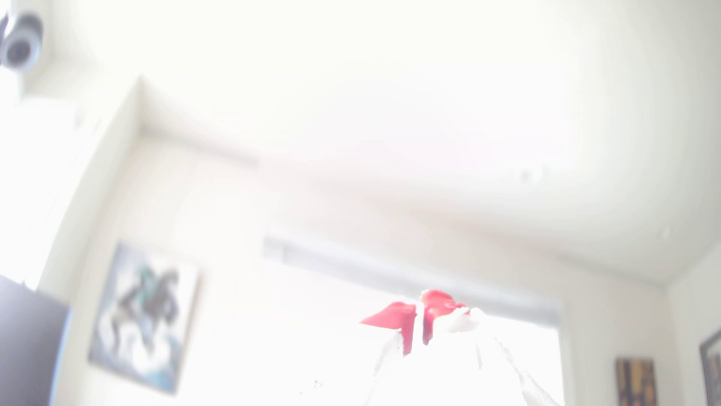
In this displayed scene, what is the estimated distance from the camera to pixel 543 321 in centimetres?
161.3
